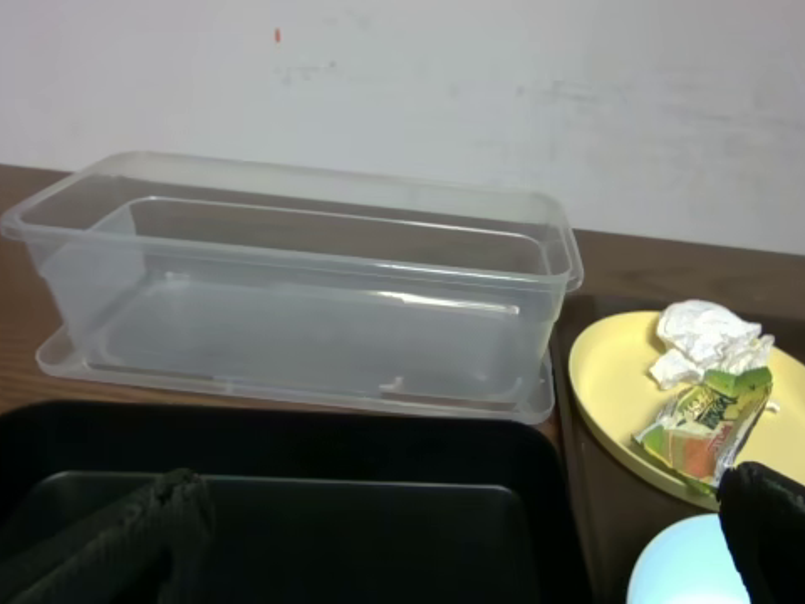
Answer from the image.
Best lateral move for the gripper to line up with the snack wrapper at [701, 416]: right.
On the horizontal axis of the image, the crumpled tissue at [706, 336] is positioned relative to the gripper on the right.
